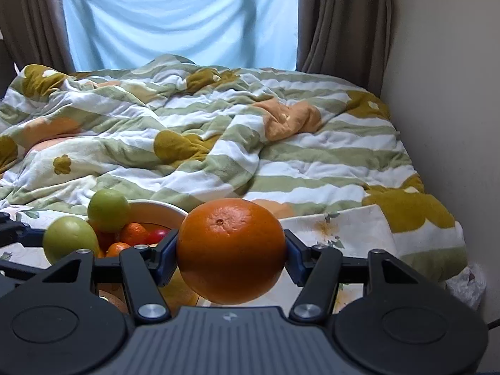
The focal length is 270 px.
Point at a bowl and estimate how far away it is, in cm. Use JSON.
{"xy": [161, 210], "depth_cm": 31.6}
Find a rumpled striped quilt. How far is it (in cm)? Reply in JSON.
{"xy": [189, 138], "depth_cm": 71.7}
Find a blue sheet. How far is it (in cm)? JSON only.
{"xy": [179, 17], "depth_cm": 119.7}
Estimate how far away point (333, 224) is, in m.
0.325
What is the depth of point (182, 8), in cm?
116.1
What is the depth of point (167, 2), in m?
1.137
